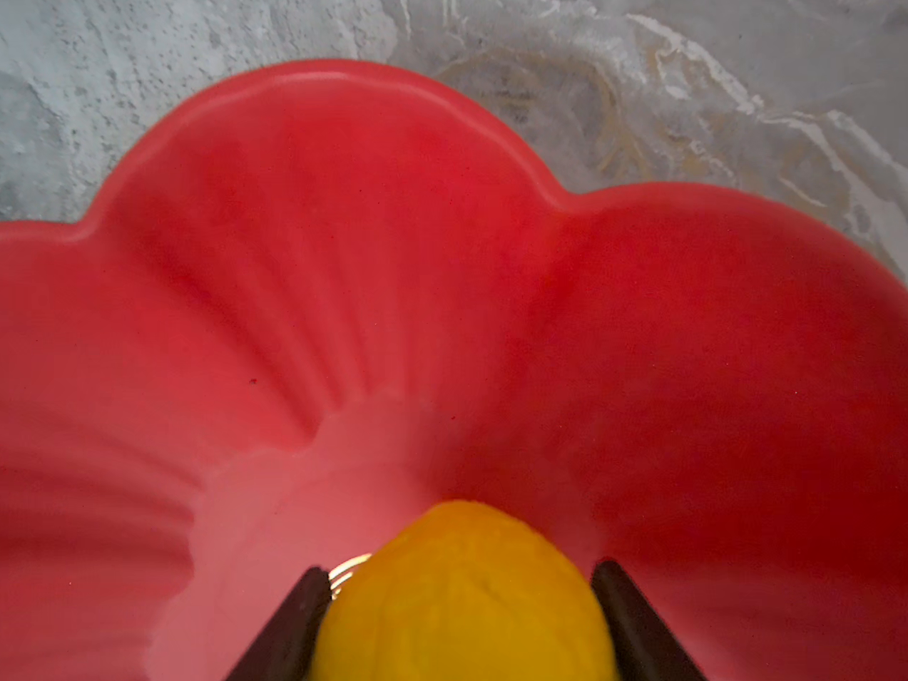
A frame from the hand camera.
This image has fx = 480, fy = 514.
Suppose the image is cut in two down the middle and only the left piece is saved. Is the part of the glossy red flower-shaped bowl located at (152,405) in the saved piece?
Answer: yes
Sweeping your eyes across from the right edge, would the glossy red flower-shaped bowl located at (152,405) be seen before or after the midpoint?
Answer: after
